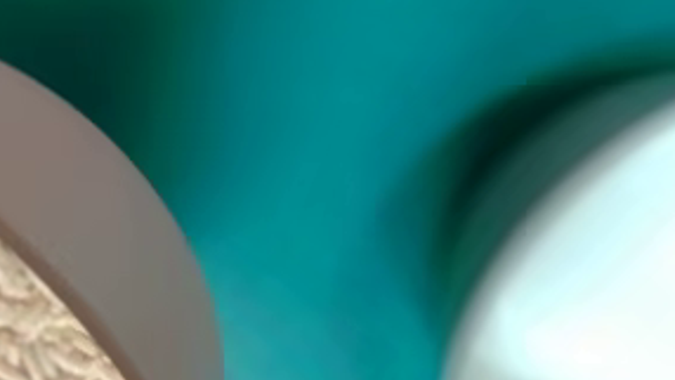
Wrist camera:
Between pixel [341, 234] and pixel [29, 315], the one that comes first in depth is pixel [29, 315].
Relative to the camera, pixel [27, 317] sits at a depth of 11 centimeters.
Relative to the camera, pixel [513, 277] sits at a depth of 18 centimeters.
